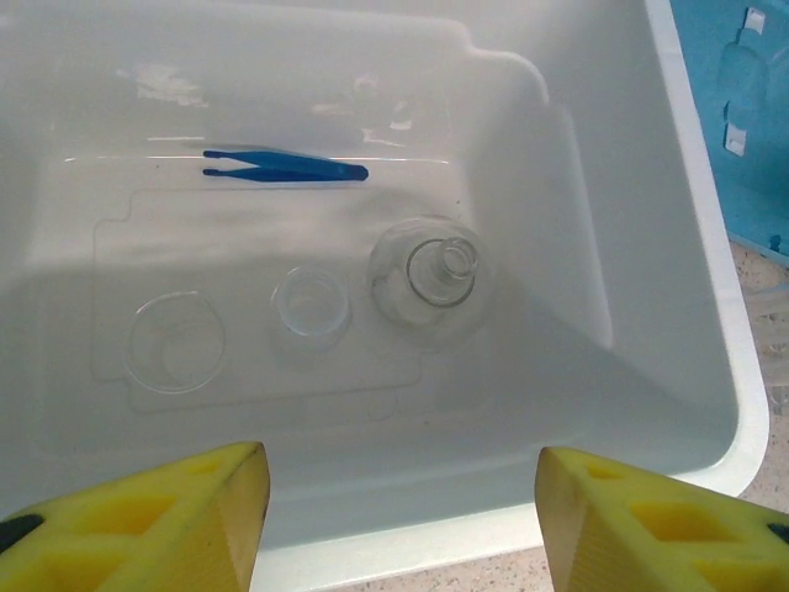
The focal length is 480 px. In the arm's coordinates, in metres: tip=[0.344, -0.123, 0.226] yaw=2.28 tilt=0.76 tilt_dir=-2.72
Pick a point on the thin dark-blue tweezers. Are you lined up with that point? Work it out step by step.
Thin dark-blue tweezers: pixel (285, 167)
Spot straight below the gripper: (314, 434)
Offset right in the image ≈ -0.028 m
Offset up in the image ≈ 0.170 m
Image right, in the arm's axes = (cos(yaw), sin(yaw)) = (cos(2.28), sin(2.28)) = (-0.651, 0.759)
Image up, in the arm's axes = (-sin(yaw), cos(yaw)) = (-0.759, -0.651)
Move = offset right × image right + offset up × image up = -0.028 × (-0.651, 0.759) + 0.170 × (-0.759, -0.651) = (-0.111, -0.132) m
Goal = tip + move = (0.344, -0.123) + (-0.111, -0.132) = (0.233, -0.255) m
Length of the move = √((-0.111)² + (-0.132)²) = 0.172 m
Lined up (within 0.02 m)? 0.172 ≥ 0.02, so no
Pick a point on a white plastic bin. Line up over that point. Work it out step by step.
White plastic bin: pixel (727, 371)
Spot straight below the gripper: (314, 434)
Offset right in the image ≈ 0.129 m
Offset up in the image ≈ 0.026 m
Image right, in the arm's axes = (cos(yaw), sin(yaw)) = (cos(2.28), sin(2.28)) = (-0.651, 0.759)
Image up, in the arm's axes = (-sin(yaw), cos(yaw)) = (-0.759, -0.651)
Move = offset right × image right + offset up × image up = 0.129 × (-0.651, 0.759) + 0.026 × (-0.759, -0.651) = (-0.104, 0.081) m
Goal = tip + move = (0.344, -0.123) + (-0.104, 0.081) = (0.240, -0.042) m
Length of the move = √((-0.104)² + 0.081²) = 0.132 m
Already lined up (within 0.02 m)? 0.132 ≥ 0.02, so no
